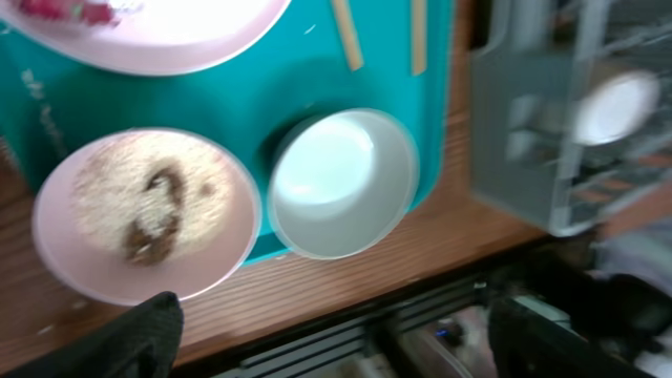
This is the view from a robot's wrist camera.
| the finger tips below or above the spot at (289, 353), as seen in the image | above |
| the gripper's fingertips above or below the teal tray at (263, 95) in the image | below |
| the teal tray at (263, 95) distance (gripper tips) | 19 centimeters |
